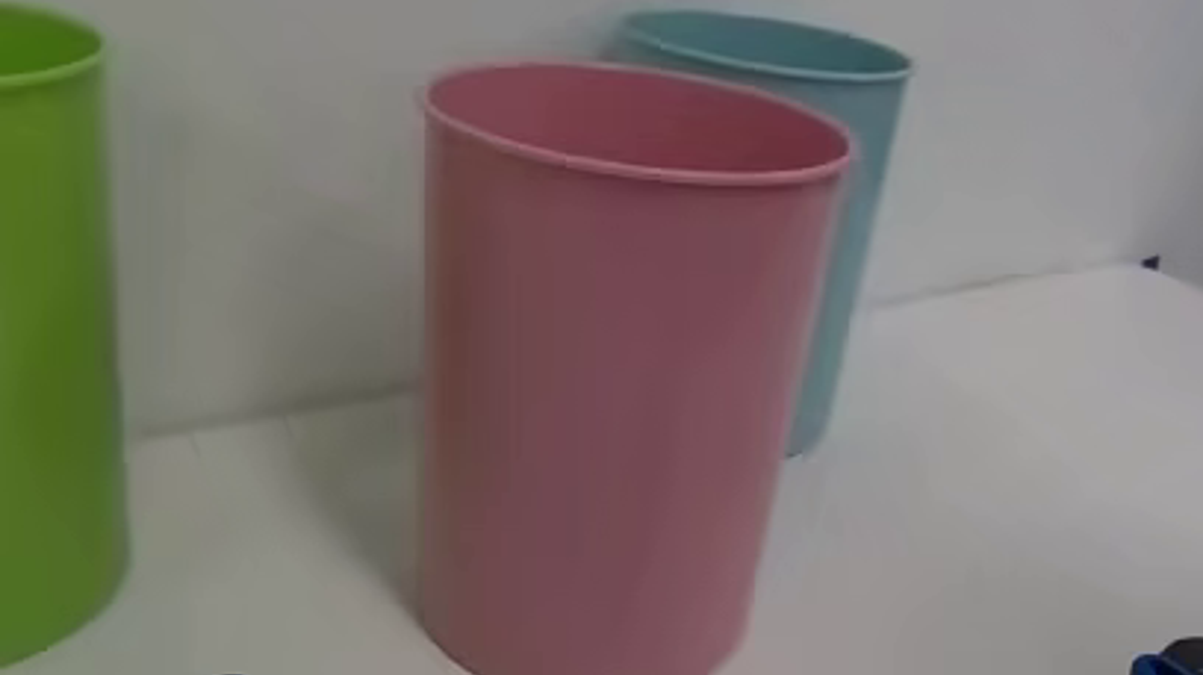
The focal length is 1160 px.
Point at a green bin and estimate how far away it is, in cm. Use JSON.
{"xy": [60, 417], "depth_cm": 43.4}
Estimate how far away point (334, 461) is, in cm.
61.3
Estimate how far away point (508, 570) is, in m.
0.447
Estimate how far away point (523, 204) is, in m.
0.379
